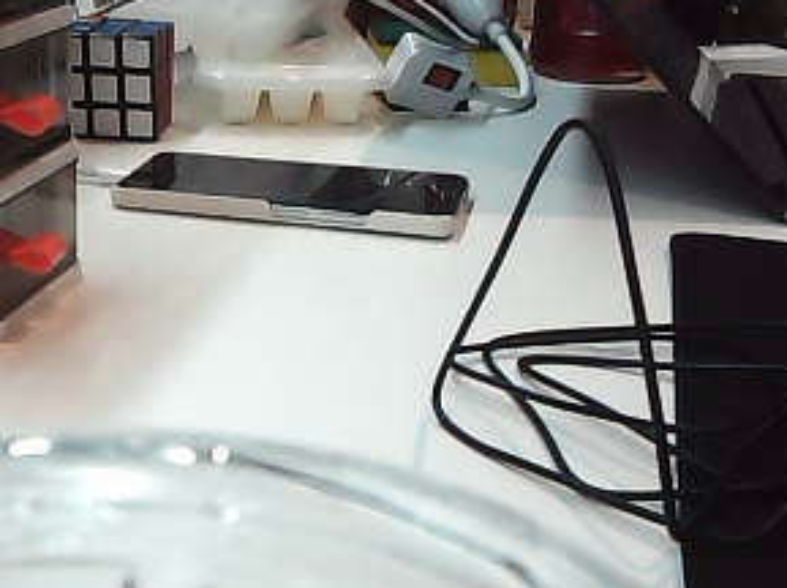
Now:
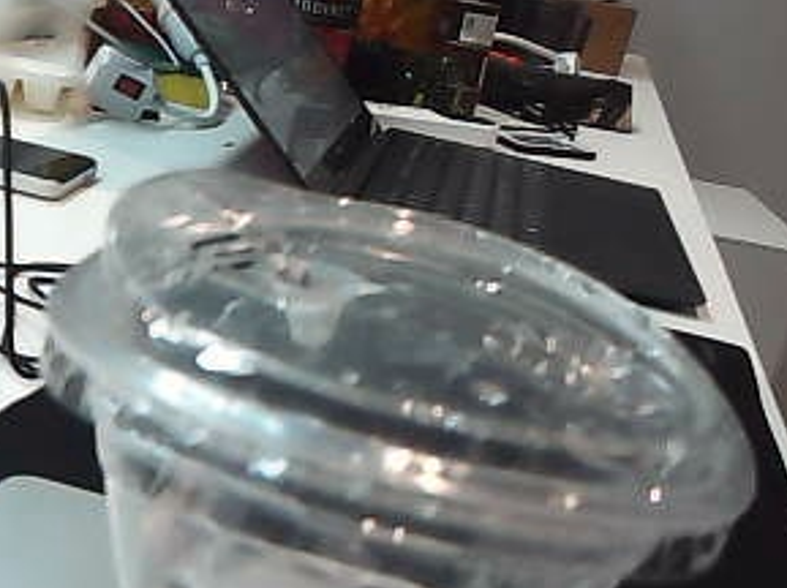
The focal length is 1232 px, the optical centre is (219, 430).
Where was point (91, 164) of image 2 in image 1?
[463, 184]
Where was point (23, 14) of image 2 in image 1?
[302, 13]
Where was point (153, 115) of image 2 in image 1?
[465, 105]
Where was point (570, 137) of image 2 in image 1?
out of view
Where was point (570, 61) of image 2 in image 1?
out of view
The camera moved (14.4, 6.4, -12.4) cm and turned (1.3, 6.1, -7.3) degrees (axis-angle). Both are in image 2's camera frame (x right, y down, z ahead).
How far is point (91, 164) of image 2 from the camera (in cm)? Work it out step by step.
In image 1: (463, 184)
Lens distortion: small
Without the rotation = (463, 184) rotated by (-1.3, -6.1, 7.3) degrees = (355, 241)
Shift in x = 355 − 91 = 264 px
Pixels from centre = 355 − 219 = 136 px
Depth = (focal length × move right − pixels from centre × move ahead) ÷ shift = (1232 × 14.4 − 136 × (-12.4)) ÷ 264 = (17740.8 − (-1686.4)) ÷ 264 = 19427.2 ÷ 264 = 73.6 cm
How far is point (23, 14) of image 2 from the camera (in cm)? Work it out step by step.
In image 1: (302, 13)
Lens distortion: small
Without the rotation = (302, 13) rotated by (-1.3, -6.1, 7.3) degrees = (221, 51)
Shift in x = 221 − 23 = 198 px
Pixels from centre = 221 − 219 = 2 px
Depth = (focal length × move right − pixels from centre × move ahead) ÷ shift = (1232 × 14.4 − 2 × (-12.4)) ÷ 198 = (17740.8 − (-24.8)) ÷ 198 = 17765.6 ÷ 198 = 89.7 cm
